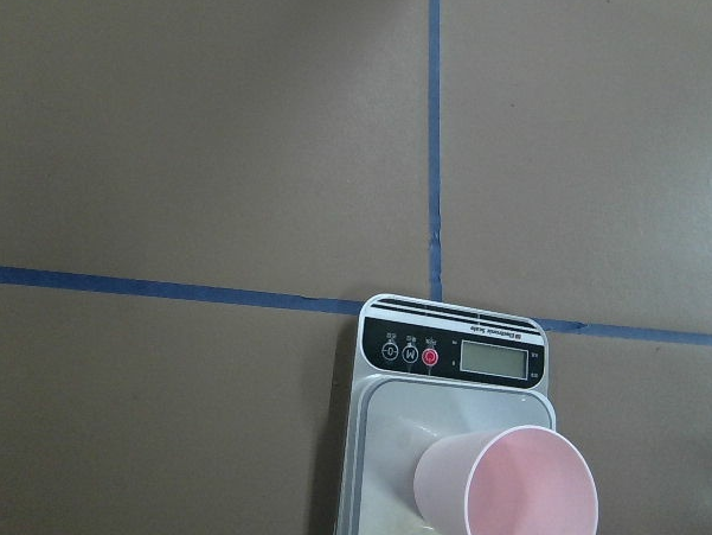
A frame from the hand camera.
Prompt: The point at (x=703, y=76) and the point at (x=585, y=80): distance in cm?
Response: 15.2 cm

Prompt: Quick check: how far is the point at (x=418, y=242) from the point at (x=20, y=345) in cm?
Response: 26.7 cm

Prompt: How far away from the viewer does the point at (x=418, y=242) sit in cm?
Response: 41.4 cm

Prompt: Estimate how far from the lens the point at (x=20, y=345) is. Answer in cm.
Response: 31.7 cm

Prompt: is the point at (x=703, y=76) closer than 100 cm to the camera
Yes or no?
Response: yes

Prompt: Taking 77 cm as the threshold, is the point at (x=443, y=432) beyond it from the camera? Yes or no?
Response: no

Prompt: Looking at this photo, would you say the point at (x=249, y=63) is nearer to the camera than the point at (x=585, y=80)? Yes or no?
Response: yes

